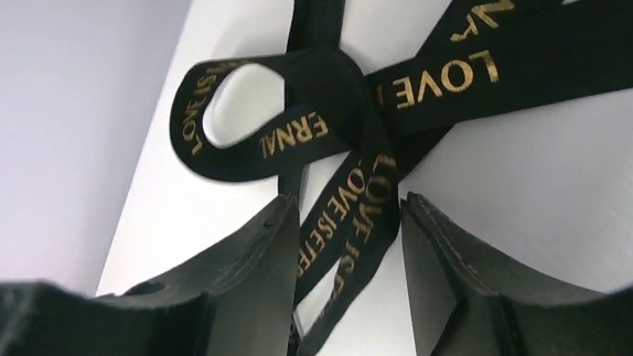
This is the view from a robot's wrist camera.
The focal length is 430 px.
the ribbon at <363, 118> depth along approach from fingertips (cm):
3
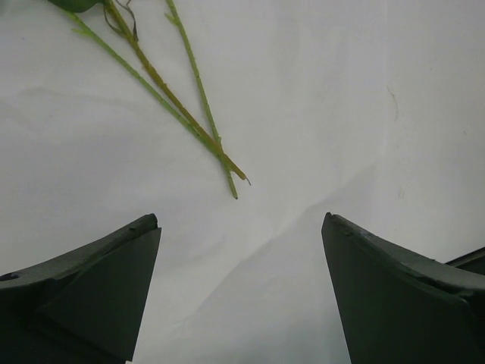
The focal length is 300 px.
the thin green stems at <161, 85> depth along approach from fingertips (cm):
17
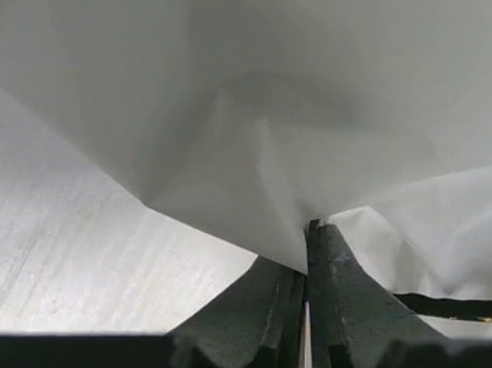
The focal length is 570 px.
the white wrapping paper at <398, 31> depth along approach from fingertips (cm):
5
